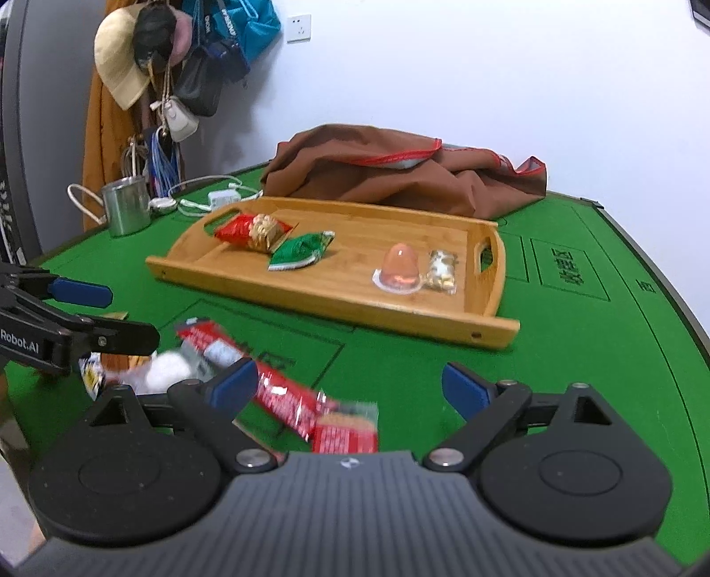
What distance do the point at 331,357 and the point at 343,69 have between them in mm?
906

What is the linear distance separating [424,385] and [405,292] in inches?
4.12

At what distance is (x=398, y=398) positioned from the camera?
0.21 m

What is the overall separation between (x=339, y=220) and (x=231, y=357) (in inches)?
11.88

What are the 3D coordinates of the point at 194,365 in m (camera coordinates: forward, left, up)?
(0.204, 0.107, -0.057)

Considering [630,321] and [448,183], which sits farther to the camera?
[448,183]

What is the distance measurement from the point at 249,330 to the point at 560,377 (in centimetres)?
25.6

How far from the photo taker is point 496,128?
75.0 centimetres

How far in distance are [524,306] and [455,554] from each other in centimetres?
31.0

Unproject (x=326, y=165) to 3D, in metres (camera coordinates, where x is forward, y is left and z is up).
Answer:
(0.485, 0.035, 0.180)

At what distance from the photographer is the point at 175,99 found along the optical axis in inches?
27.46

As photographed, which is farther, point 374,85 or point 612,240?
point 374,85

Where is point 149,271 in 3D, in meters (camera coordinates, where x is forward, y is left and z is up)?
(0.362, 0.252, 0.014)

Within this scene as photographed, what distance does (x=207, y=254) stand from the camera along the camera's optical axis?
1.235ft

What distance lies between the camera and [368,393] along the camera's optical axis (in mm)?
210

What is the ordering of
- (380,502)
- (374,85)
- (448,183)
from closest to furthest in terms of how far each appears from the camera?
(380,502), (448,183), (374,85)

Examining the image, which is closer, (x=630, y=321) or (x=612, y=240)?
(x=630, y=321)

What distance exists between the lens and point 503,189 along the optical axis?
1.916 feet

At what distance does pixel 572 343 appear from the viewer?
9.62 inches

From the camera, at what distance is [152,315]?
0.28 metres

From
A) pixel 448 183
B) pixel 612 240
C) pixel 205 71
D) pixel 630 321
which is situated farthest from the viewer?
pixel 205 71

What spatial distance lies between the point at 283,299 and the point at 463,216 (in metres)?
0.29

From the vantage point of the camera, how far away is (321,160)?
467 millimetres
